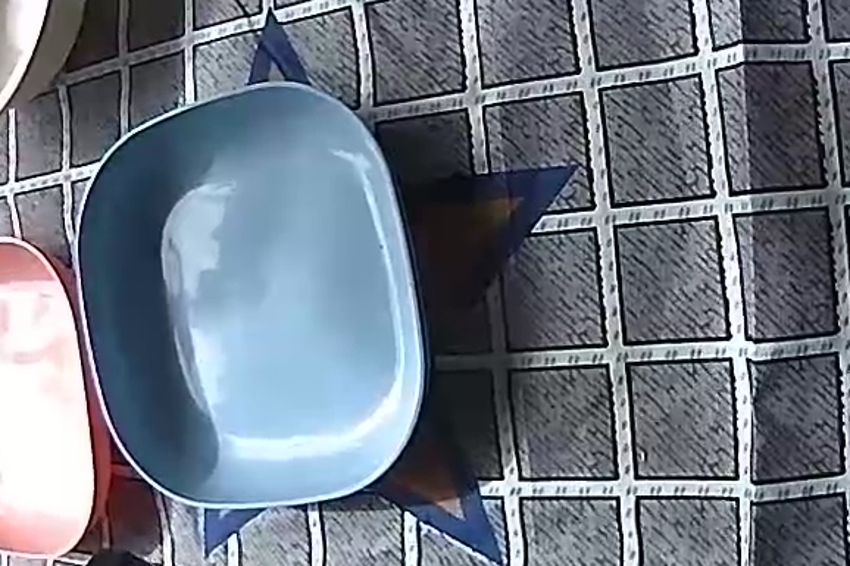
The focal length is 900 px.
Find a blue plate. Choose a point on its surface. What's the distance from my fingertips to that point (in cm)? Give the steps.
Where the fingertips would meet: pixel (536, 528), depth ≈ 12.9 cm
Blue plate: pixel (246, 271), depth ≈ 32.9 cm
Ahead = object depth − fingertip depth = 32.9 − 12.9 = 20.0 cm
Right of the fingertips ≈ -10.8 cm
Down from the fingertips ≈ -4.0 cm
Total distance = √(ahead² + right² + down²) = √(20.0² + (-10.8)² + (-4.0)²) = 23.1 cm
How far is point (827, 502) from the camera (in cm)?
26.3
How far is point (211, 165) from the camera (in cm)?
32.6
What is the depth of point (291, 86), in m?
0.295
